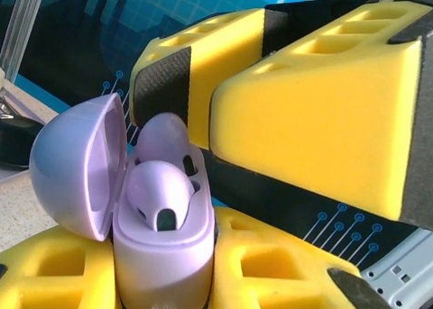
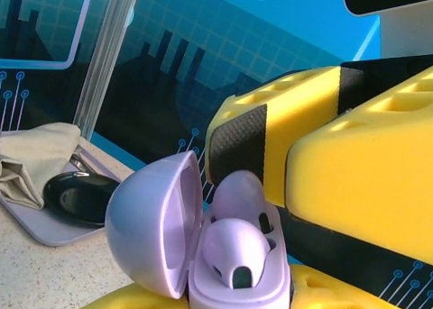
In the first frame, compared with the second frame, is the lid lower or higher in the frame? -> Higher
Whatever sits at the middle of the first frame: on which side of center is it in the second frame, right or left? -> Right
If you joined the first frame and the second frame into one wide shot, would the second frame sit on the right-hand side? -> No
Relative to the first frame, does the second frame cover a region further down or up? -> Up
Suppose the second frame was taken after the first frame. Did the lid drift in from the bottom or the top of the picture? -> The top
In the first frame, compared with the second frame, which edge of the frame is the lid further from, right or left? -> Right
